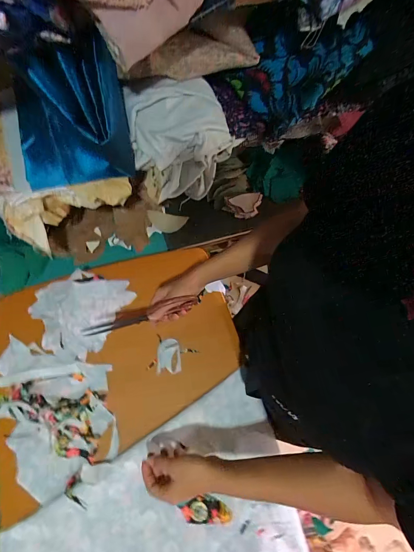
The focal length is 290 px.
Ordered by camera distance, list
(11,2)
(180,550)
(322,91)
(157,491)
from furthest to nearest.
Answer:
(322,91), (180,550), (157,491), (11,2)

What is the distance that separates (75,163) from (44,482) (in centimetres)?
55.6

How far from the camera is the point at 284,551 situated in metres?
0.480

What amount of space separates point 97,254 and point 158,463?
20.53 inches

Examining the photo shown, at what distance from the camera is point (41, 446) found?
0.525 meters

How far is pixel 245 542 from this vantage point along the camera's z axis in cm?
48.1

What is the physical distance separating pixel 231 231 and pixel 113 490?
0.630m

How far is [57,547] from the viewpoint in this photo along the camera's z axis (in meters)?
0.475

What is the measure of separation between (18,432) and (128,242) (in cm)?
47.1

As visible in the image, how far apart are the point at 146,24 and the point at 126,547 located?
0.766m

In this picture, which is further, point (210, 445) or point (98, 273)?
point (98, 273)

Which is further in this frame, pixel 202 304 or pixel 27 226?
pixel 202 304

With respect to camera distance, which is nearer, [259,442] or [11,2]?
[11,2]

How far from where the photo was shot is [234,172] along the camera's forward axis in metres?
0.807

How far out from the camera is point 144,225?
77.3cm

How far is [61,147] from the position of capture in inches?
18.62

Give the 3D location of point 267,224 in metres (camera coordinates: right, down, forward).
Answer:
(0.098, -0.084, 0.470)

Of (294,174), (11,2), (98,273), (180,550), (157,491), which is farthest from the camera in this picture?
(294,174)

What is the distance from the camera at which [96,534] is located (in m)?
0.484

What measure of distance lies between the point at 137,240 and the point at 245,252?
388mm

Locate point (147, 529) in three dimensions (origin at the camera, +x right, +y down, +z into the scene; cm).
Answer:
(-10.1, 42.9, 48.7)

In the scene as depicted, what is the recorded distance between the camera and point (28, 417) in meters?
0.535

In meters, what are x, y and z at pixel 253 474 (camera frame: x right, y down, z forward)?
(0.062, 0.267, 0.386)
